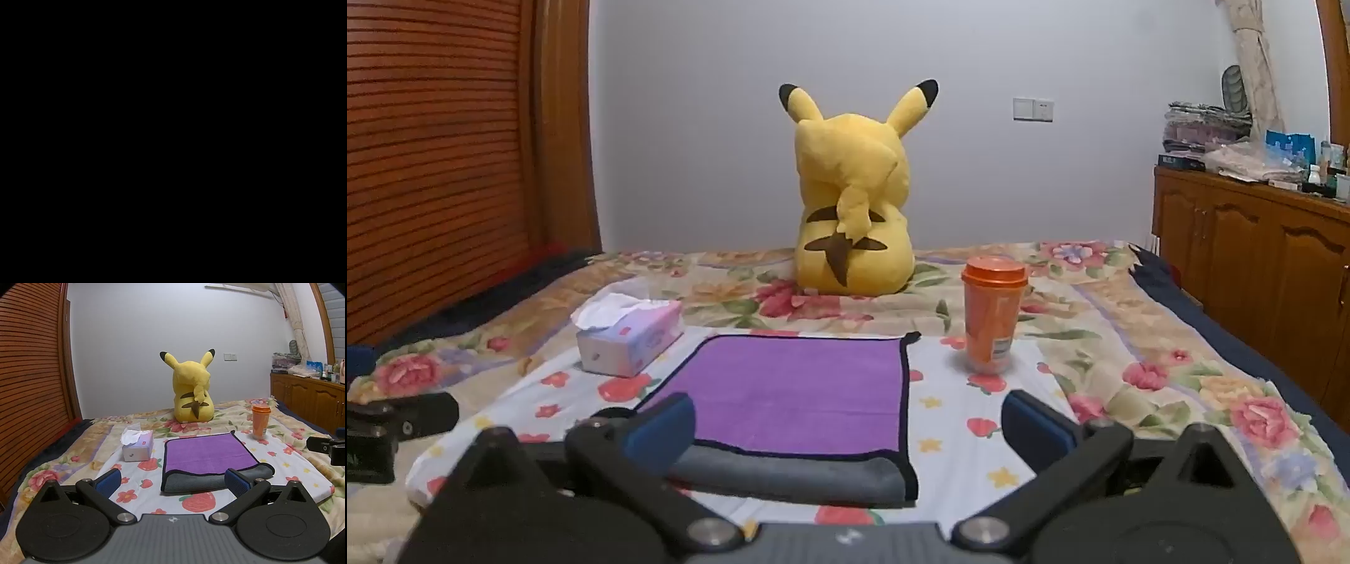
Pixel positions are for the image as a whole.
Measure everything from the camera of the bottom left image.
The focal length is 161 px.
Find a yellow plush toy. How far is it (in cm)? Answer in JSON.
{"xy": [191, 390], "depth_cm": 86.7}
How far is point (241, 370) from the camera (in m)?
1.781
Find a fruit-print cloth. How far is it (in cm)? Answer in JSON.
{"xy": [286, 467], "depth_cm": 39.5}
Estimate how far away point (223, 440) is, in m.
0.622
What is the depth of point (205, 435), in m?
0.678
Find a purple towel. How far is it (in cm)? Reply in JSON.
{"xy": [205, 453], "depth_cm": 53.8}
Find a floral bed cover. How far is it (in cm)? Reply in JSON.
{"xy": [290, 423], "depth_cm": 75.1}
